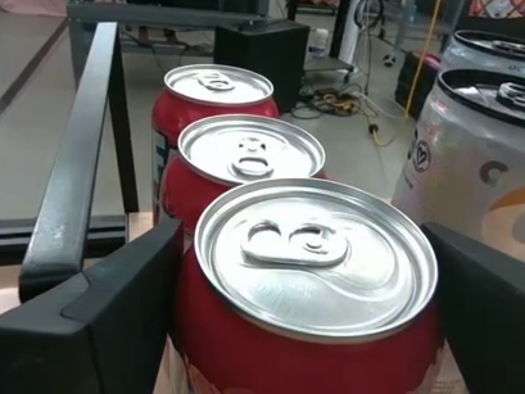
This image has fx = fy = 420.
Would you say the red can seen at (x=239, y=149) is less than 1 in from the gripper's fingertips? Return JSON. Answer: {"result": false}
